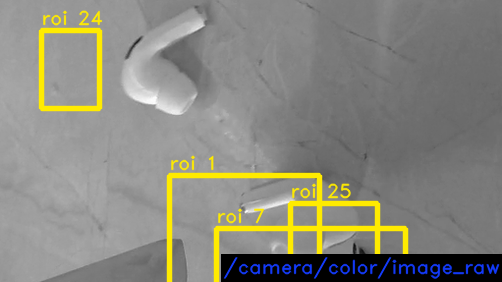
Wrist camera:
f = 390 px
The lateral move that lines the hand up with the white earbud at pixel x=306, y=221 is one centimetre right.
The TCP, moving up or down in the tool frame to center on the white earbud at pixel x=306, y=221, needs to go one centimetre up.
